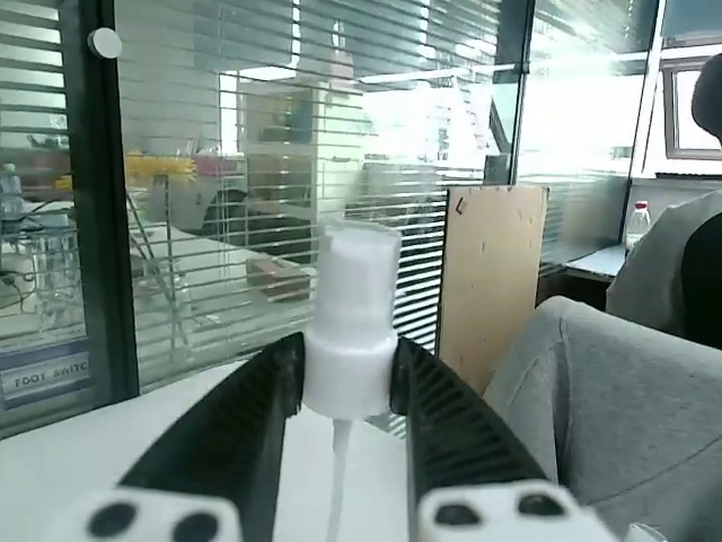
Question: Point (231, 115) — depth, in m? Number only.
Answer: 0.742

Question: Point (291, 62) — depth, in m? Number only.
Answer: 0.799

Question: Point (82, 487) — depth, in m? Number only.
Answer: 0.476

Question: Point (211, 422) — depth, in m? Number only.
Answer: 0.093

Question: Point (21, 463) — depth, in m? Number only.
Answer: 0.501

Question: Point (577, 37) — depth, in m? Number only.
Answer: 1.491

